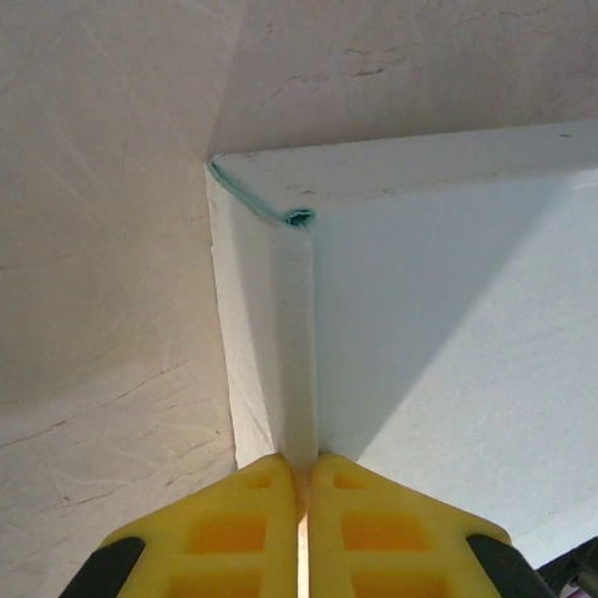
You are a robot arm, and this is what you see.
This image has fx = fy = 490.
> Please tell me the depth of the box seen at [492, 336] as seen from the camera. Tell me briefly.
I'd estimate 0.109 m.
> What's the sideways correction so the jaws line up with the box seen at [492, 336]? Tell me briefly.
Maybe 0.043 m to the right.
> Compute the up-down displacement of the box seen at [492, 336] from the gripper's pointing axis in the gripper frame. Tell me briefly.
0.017 m up in the wrist view.
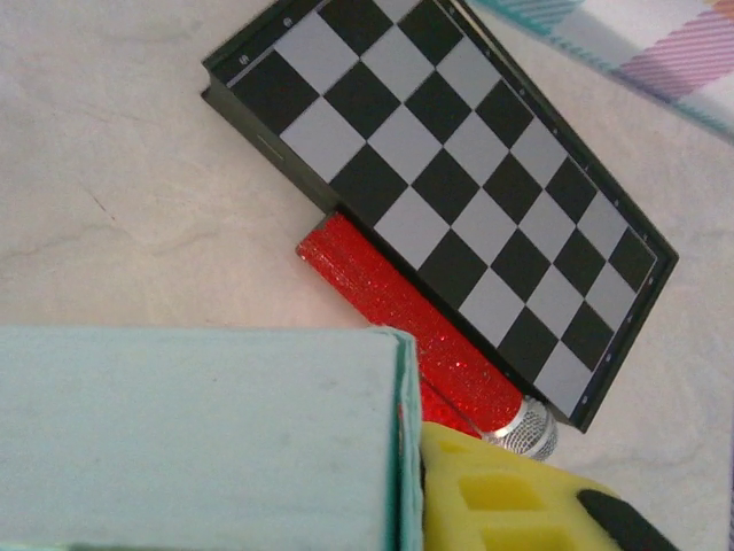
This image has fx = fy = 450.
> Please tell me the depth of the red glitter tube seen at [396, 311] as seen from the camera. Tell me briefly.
I'd estimate 0.291 m.
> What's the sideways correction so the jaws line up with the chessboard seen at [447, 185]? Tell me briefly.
Maybe 0.056 m to the right.
